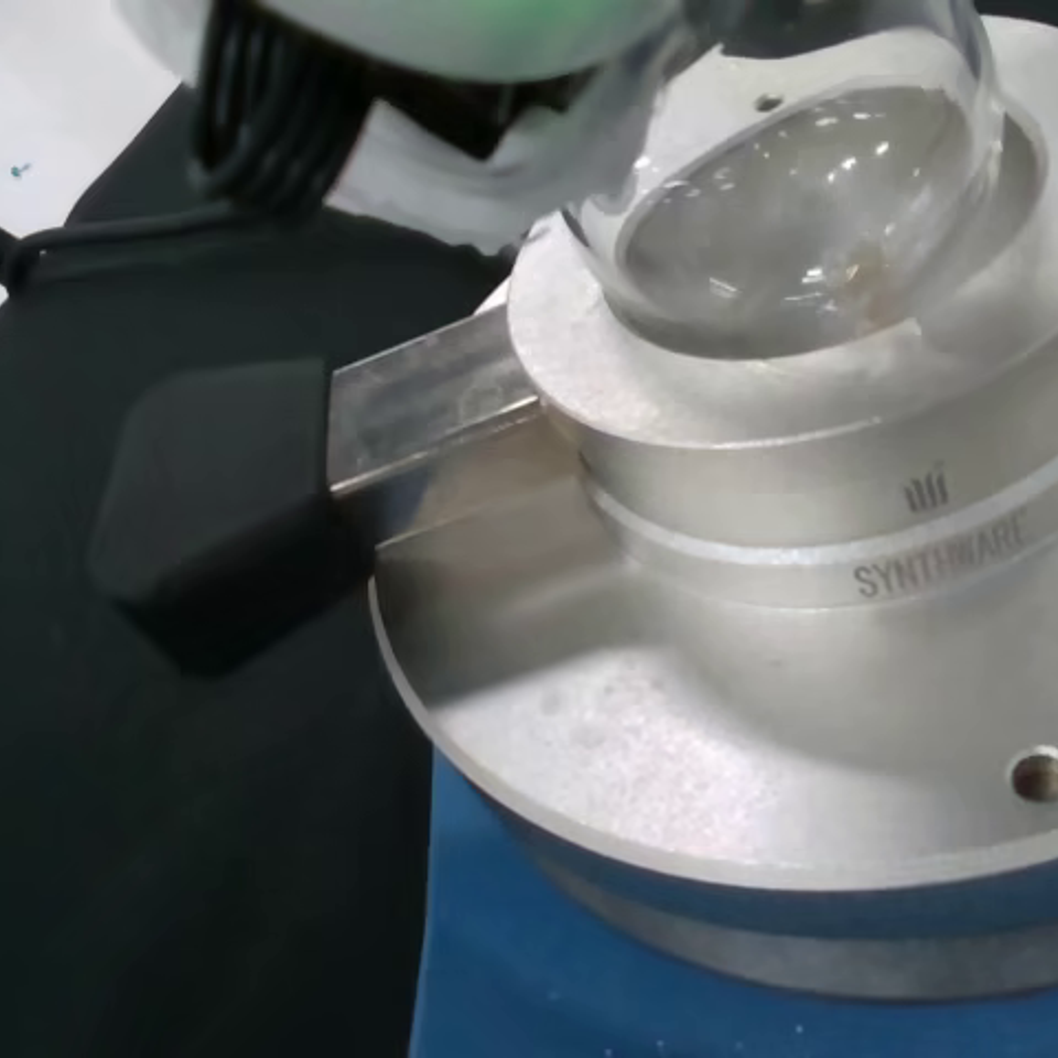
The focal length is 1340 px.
Q: If a marble started at the black grip and rolled straight toward the left edge of the photo, would it cross the photo's centre line?
a: no
b: yes
A: a
Q: If someone behind the camera can't find the metal block at pixel <867, 508>, should I say check to the left or right of the black grip?
a: left
b: right
A: b
